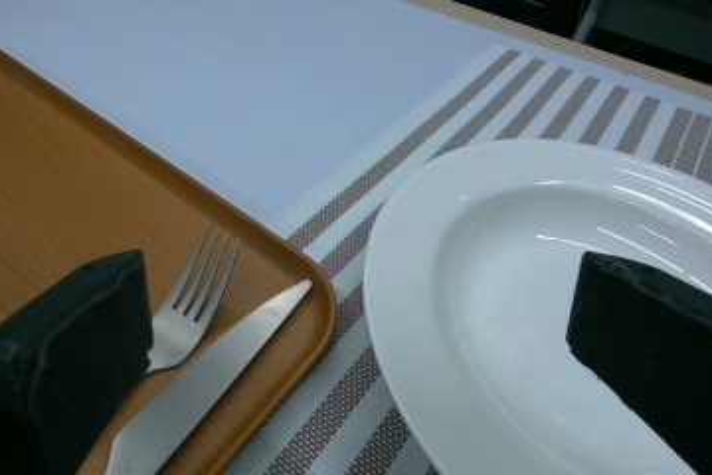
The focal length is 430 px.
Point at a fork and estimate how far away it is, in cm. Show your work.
Pixel: (182, 319)
Edges: (151, 371), (230, 236)
Apparent size = √((230 − 151)² + (371 − 236)²) = 156 px
True size ≈ 7.2 cm
Depth = focal length × true size / apparent size = 430 × 7.2 / 156 = 19.8 cm
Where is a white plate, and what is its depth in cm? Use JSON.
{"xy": [491, 222], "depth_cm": 21.4}
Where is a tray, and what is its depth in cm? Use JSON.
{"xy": [36, 192], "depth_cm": 23.1}
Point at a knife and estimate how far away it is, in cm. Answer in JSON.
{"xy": [153, 434], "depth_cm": 15.2}
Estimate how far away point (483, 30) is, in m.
0.407
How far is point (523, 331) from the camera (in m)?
0.190
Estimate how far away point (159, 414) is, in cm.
15.7
